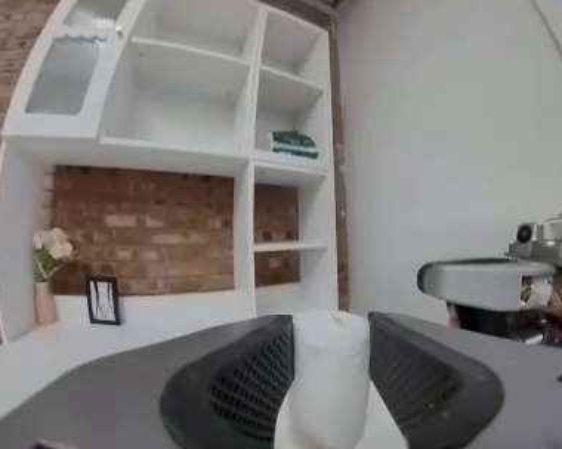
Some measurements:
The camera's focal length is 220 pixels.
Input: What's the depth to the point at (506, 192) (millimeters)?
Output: Approx. 496mm
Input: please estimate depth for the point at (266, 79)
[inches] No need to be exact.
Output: Approx. 28in
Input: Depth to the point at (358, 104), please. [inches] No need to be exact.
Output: Approx. 43in
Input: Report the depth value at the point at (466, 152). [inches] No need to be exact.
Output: Approx. 24in
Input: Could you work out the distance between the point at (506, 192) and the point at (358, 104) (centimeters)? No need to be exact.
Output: Approx. 89cm
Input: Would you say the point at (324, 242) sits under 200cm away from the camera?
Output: Yes
